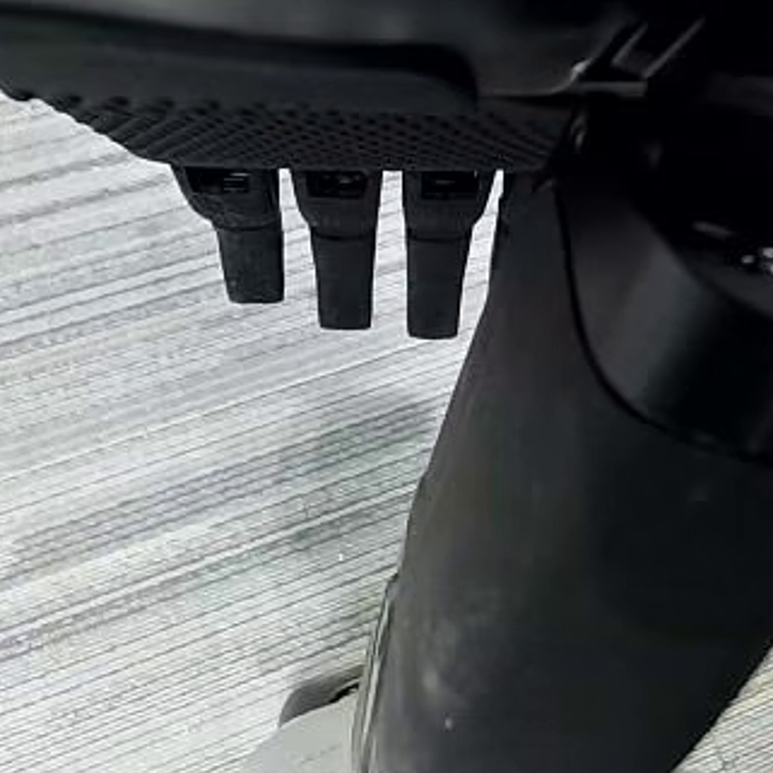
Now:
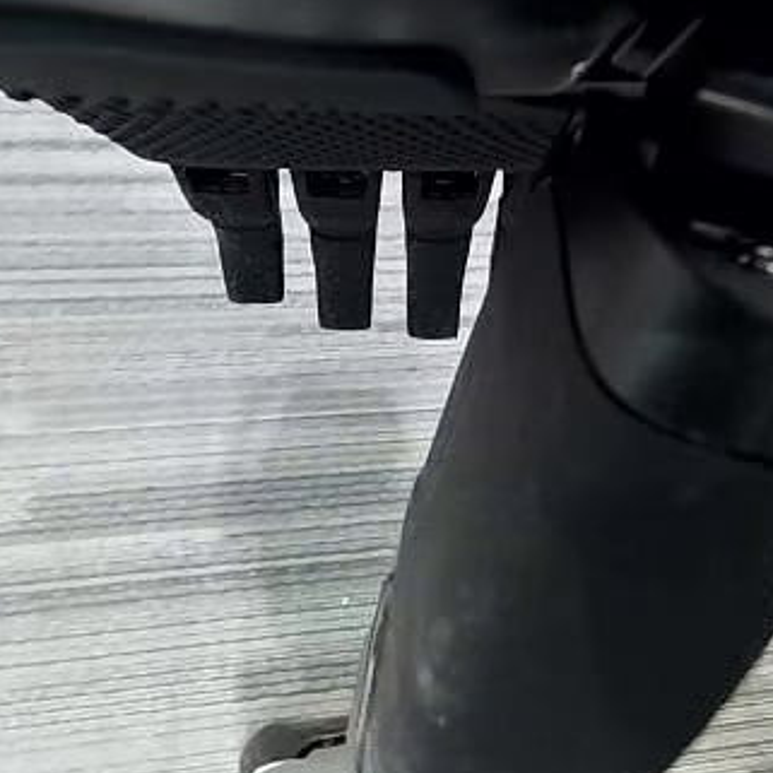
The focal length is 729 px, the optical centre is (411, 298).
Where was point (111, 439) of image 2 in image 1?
[78, 465]
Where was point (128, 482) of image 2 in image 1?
[106, 501]
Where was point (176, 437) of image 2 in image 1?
[141, 446]
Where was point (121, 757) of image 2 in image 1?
[166, 755]
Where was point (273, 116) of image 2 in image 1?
on the gripper
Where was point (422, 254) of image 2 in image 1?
on the gripper
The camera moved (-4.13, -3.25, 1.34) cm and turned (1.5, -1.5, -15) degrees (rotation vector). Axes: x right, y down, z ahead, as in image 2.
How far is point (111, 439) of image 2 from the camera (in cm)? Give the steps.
In image 1: (78, 465)
Lens distortion: small
With the camera's turn undone = (78, 465) rotated by (-1.5, 1.5, 15) degrees = (65, 394)
Disparity in x = 65 − 111 = -46 px
Pixels from centre = 65 − 411 = -346 px
Depth = (focal length × move right − pixels from centre × move ahead) ÷ disparity = (729 × (-4.13) − (-346) × 1.34) ÷ (-46) = (-3010.77 − (-463.64)) ÷ (-46) = -2547.13 ÷ (-46) = 55.4 cm
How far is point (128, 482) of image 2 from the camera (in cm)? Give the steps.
In image 1: (106, 501)
Lens distortion: small
With the camera's turn undone = (106, 501) rotated by (-1.5, 1.5, 15) degrees = (82, 436)
Disparity in x = 82 − 128 = -46 px
Pixels from centre = 82 − 411 = -329 px
Depth = (focal length × move right − pixels from centre × move ahead) ÷ disparity = (729 × (-4.13) − (-329) × 1.34) ÷ (-46) = (-3010.77 − (-440.86)) ÷ (-46) = -2569.91 ÷ (-46) = 55.9 cm
